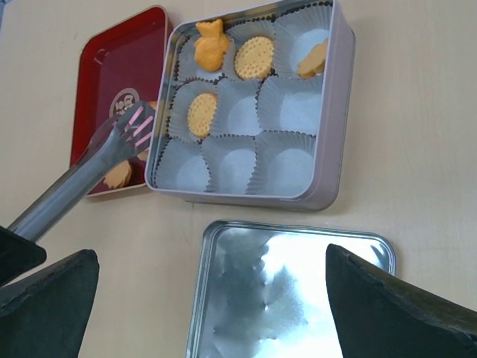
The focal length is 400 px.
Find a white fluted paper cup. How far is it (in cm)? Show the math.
Location: (289, 103)
Endpoints: (287, 130), (292, 79)
Apparent size = √((292 - 287)² + (130 - 79)²) = 51 px
Physical size ≈ 4.7 cm
Depth = focal length · physical size / apparent size = 400 · 4.7 / 51 = 36.9 cm
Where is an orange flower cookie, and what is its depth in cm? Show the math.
Location: (212, 46)
Endpoints: (210, 71), (213, 21)
Apparent size = √((213 - 210)² + (71 - 21)²) = 50 px
Physical size ≈ 5.1 cm
Depth = focal length · physical size / apparent size = 400 · 5.1 / 50 = 40.8 cm
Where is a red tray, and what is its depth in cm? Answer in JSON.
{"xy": [123, 58], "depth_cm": 54.8}
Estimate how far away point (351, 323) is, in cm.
11.8
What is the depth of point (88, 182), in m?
0.376
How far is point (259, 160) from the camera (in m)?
0.358
